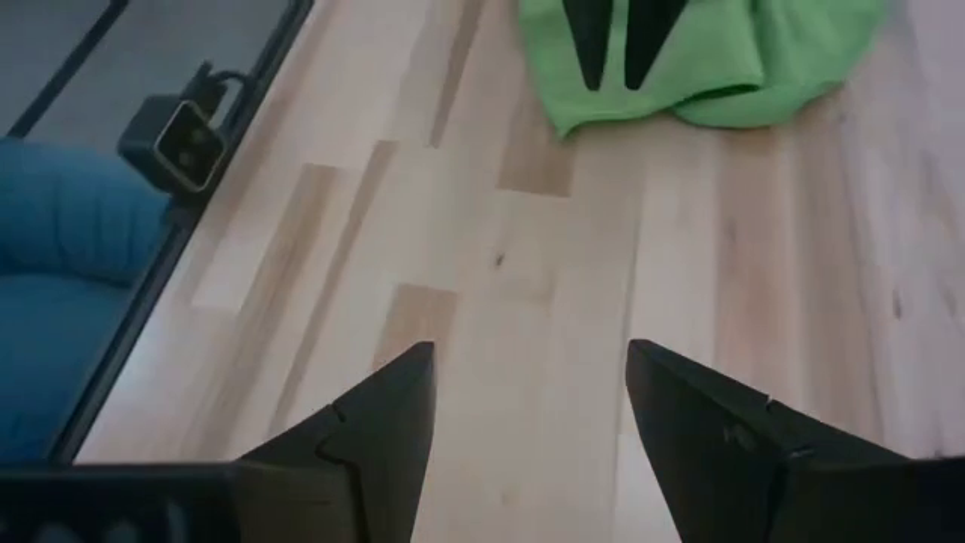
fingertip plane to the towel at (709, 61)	24cm
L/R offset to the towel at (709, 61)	right 13cm
